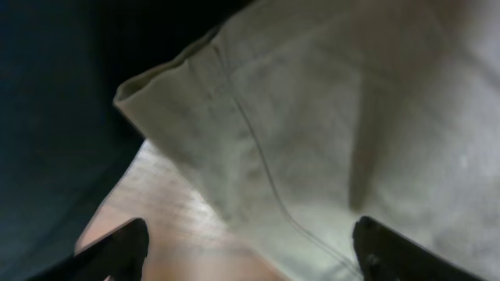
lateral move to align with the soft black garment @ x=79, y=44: Left by 5.7 centimeters
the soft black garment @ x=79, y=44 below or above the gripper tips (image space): Above
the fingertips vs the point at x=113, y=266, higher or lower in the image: Higher
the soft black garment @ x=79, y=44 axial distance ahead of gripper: 1.8 centimeters
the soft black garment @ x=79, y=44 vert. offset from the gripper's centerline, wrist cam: Up by 6.4 centimeters
